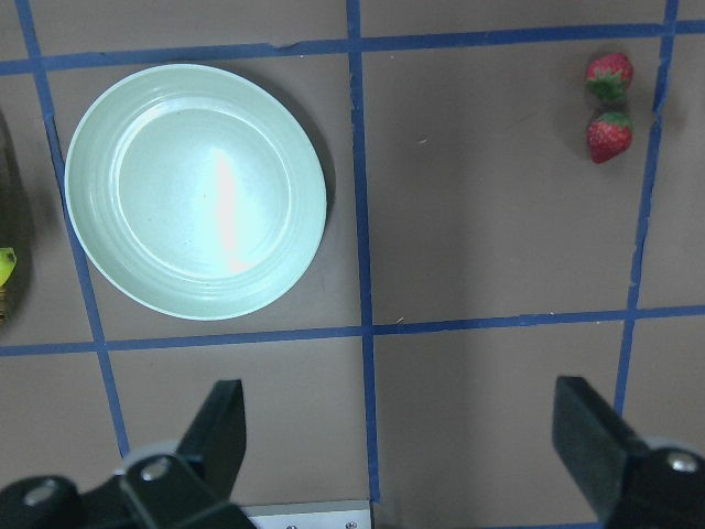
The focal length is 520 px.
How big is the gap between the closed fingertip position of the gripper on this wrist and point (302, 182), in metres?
0.271

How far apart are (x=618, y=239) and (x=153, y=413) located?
1.465 feet

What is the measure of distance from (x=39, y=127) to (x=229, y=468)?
0.378 meters

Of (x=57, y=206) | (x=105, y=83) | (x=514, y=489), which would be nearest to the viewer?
(x=105, y=83)

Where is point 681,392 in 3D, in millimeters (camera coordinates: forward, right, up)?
(493, 307, -125)

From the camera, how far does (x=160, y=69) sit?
0.361m

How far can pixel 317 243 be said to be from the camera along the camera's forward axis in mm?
408

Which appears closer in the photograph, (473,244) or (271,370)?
(473,244)

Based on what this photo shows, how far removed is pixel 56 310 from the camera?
44.5 cm

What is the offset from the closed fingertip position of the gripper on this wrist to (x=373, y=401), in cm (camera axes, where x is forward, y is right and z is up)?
(32.6, 0.0, -9.2)

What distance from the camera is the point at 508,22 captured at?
0.383 metres

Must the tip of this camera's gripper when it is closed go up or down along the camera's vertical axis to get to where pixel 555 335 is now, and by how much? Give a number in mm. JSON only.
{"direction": "down", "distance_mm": 27}

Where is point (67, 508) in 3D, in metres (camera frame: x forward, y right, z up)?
(0.093, -0.053, -0.044)

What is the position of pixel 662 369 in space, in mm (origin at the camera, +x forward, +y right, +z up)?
(484, 284, -100)

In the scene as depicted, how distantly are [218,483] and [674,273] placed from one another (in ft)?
1.504

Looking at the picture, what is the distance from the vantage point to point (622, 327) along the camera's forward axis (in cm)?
46.9

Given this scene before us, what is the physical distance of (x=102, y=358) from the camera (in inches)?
18.17

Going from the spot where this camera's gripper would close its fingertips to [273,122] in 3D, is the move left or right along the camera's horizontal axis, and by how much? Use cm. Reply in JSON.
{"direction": "left", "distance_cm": 7.7}

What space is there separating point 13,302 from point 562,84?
0.488 metres

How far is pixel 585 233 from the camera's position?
0.438 m

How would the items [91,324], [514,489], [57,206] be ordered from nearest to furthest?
[57,206], [91,324], [514,489]

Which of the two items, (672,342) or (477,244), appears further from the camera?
(672,342)

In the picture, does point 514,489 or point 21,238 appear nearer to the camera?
point 21,238

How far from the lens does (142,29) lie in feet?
1.237

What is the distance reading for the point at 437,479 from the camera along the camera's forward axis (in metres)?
0.517

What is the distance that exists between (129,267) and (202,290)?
2.36 inches

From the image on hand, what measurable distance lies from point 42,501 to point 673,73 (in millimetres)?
471
